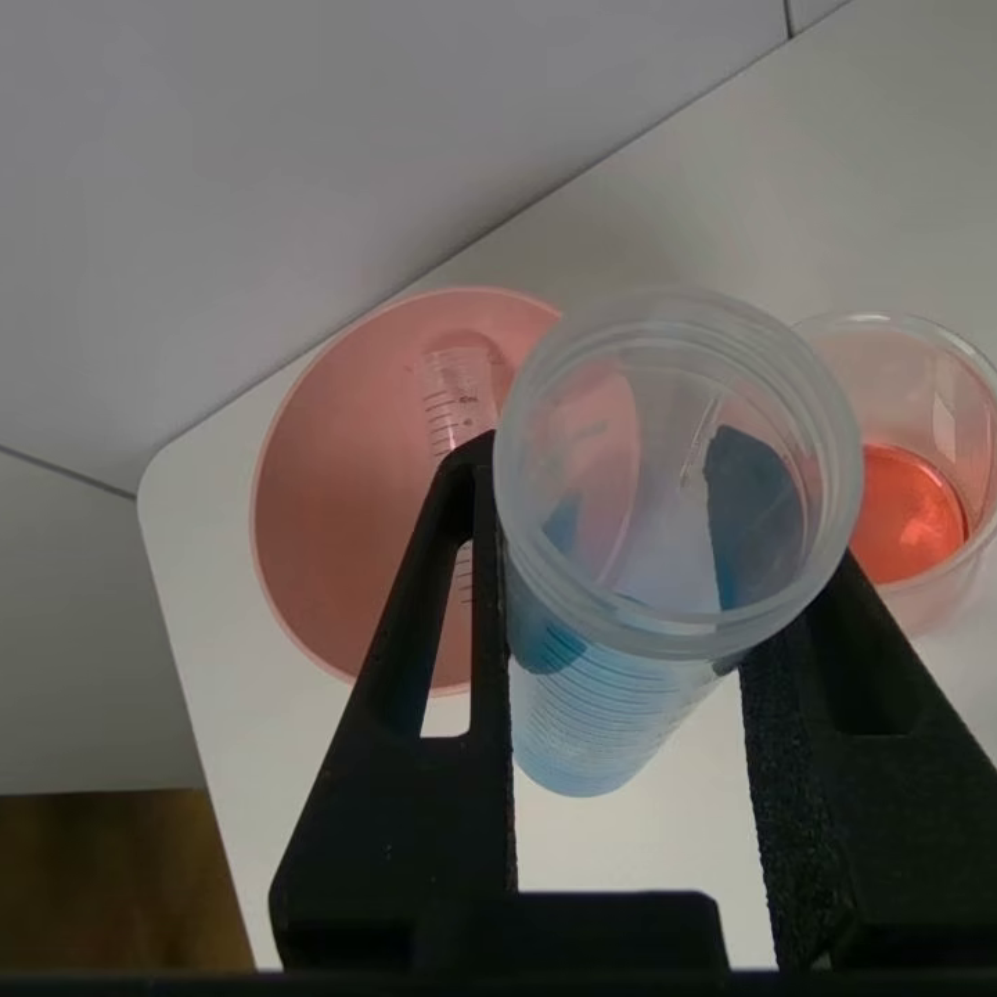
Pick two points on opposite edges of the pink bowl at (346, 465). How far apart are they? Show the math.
Real span ~ 13.8 cm
Opposite edges: (276, 615), (462, 288)
Span in pixels = sqrt((462 - 276)**2 + (615 - 288)**2) = 376 px
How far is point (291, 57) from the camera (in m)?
0.31
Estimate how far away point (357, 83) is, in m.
0.33
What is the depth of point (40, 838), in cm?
140.2
